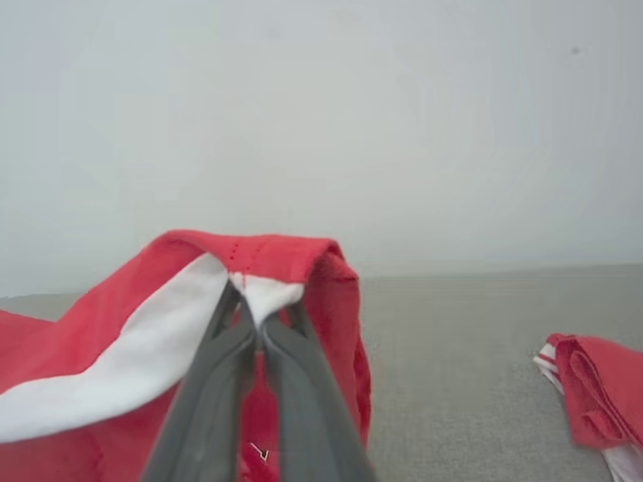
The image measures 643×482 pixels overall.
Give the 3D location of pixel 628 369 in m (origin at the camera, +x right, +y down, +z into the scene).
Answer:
(0.189, 0.080, 0.271)

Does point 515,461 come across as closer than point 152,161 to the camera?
Yes

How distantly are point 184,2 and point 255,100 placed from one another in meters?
0.157

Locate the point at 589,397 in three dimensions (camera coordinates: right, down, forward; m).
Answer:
(0.169, 0.099, 0.277)

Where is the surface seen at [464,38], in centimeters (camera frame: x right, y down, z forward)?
(17.1, -24.4, 50.5)

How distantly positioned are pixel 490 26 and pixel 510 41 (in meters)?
0.031

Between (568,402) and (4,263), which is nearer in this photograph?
(568,402)

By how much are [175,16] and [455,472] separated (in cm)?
58.5

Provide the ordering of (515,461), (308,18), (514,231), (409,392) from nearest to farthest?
(515,461) < (409,392) < (308,18) < (514,231)

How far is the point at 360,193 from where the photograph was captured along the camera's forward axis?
610mm

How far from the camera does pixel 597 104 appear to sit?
526 mm

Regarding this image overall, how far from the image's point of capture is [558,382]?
0.317 metres

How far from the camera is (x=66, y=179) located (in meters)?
0.650

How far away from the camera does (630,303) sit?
0.407m

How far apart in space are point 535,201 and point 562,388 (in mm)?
341

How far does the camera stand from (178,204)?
0.651 meters

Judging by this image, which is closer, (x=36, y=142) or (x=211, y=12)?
(x=211, y=12)

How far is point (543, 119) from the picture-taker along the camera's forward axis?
0.540 metres

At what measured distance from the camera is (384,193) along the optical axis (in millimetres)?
607

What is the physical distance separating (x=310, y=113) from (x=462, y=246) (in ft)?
0.977

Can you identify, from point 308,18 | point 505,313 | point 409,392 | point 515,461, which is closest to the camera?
point 515,461

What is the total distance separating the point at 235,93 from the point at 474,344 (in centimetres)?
43.3

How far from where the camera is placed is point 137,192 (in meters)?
0.647
